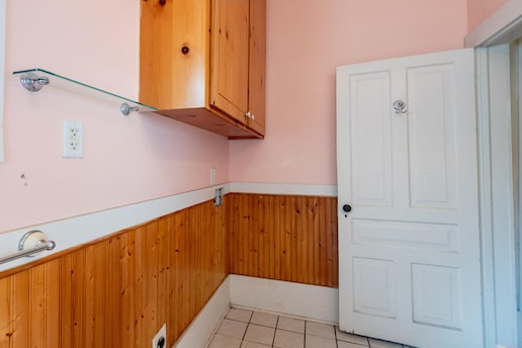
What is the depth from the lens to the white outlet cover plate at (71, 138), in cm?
83.5
